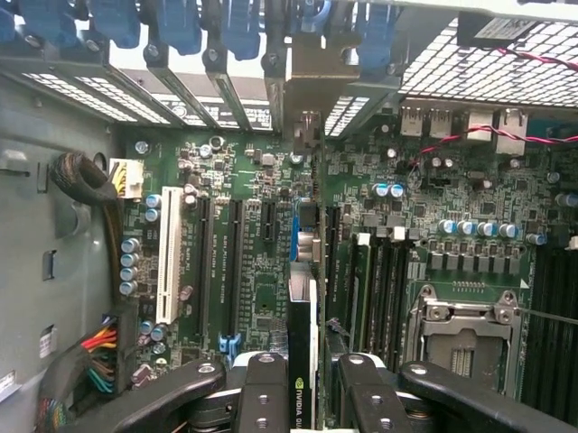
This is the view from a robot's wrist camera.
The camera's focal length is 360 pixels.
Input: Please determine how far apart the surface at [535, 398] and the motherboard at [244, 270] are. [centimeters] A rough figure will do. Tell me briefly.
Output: Just about 22 centimeters.
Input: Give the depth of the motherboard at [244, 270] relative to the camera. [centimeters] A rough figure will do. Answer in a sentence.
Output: Its depth is about 23 centimeters.
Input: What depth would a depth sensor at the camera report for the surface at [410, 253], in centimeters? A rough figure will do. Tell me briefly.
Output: 23 centimeters, roughly.
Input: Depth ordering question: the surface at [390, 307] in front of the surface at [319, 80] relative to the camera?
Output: No
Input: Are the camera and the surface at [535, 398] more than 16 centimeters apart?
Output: Yes
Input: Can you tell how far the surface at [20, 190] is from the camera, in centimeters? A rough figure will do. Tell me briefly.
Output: About 15 centimeters from the camera.
